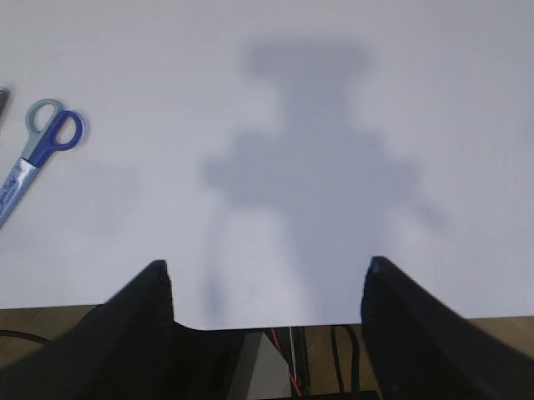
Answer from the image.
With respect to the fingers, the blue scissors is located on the left.
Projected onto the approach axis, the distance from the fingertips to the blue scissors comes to 9.2 in.
